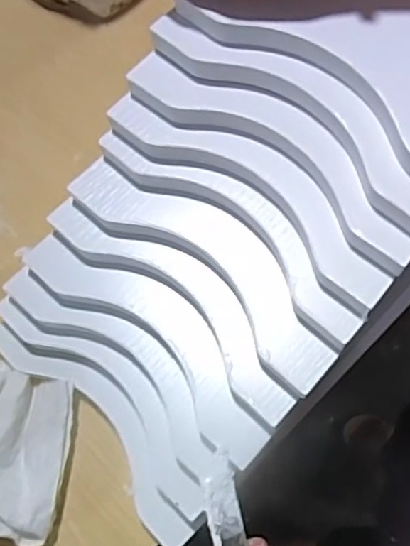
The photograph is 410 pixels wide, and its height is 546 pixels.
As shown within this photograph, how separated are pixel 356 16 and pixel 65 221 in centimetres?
21.2

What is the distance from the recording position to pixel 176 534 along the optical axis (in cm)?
35.7

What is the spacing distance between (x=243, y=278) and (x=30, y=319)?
5.85 inches

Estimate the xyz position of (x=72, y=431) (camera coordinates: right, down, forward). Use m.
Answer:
(-0.083, 0.103, 0.390)

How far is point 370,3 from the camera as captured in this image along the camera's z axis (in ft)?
0.973

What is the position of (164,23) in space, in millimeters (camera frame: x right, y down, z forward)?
(-21, -141, 320)

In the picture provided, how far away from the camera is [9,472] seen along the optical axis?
1.238 ft

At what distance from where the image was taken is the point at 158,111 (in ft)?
1.101

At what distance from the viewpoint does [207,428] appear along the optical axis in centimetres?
33.4

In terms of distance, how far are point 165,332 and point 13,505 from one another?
0.446ft

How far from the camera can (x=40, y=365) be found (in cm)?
39.8

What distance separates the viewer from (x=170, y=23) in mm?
320

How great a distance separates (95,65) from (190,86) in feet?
0.706

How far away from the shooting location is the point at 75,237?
0.366 metres

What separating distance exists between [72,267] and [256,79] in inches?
6.49

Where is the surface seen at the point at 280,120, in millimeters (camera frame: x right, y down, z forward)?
(45, -88, 317)

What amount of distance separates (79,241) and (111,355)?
0.076 metres

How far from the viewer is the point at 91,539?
1.234 ft
